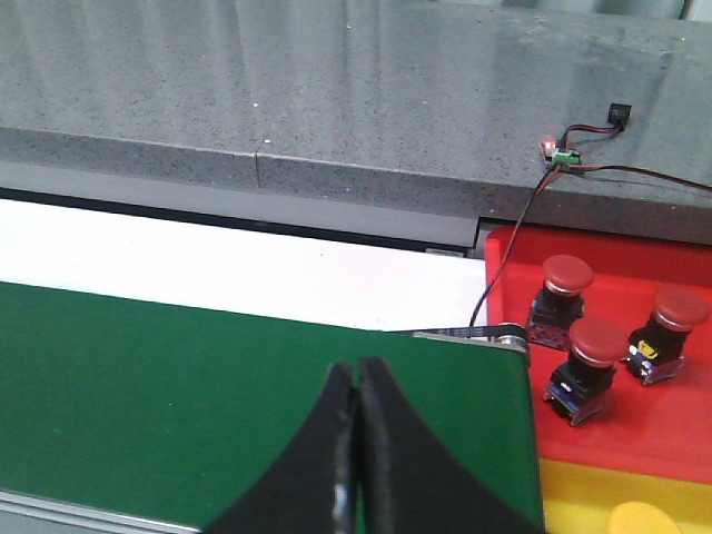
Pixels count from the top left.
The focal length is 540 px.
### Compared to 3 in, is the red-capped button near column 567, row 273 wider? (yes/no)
No.

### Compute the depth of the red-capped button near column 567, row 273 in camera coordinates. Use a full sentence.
The red-capped button near column 567, row 273 sits 16.5 in from the camera.

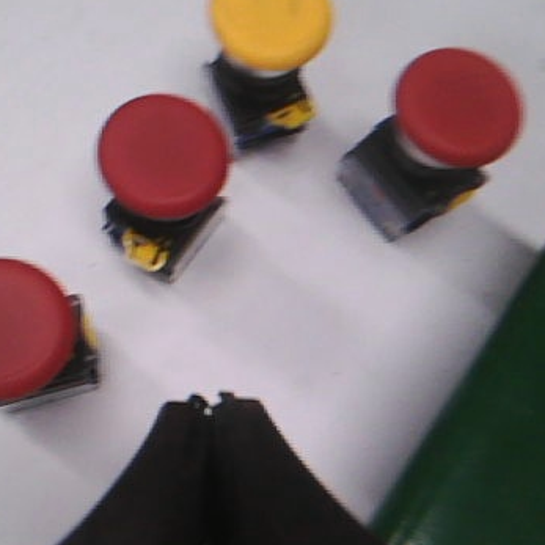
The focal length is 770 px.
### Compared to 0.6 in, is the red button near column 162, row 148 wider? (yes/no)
Yes.

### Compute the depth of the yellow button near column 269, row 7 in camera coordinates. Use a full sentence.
The yellow button near column 269, row 7 sits 9.3 in from the camera.

